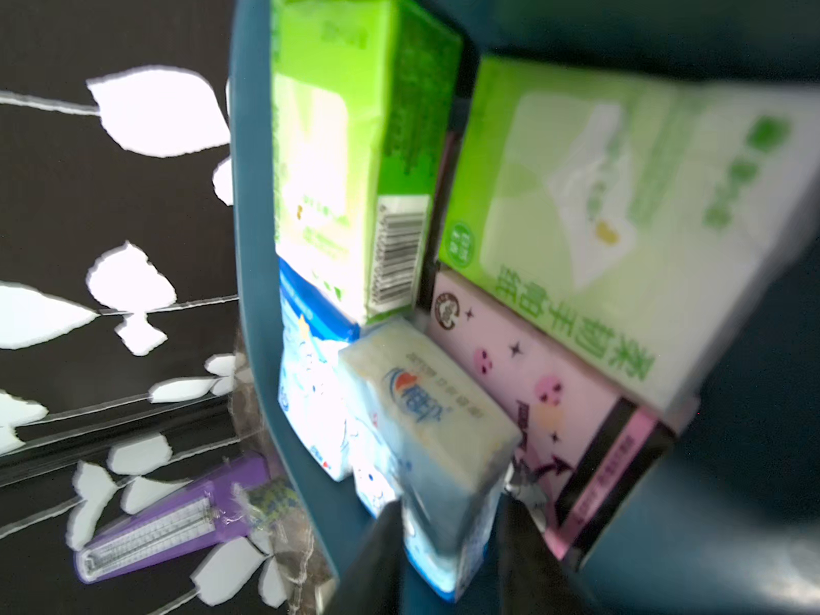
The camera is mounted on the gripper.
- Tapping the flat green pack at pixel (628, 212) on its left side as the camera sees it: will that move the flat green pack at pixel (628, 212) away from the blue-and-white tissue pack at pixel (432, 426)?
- Yes.
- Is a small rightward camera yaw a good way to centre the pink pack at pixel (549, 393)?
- Yes.
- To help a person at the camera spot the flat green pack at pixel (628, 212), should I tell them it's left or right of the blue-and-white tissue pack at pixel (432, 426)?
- Right.
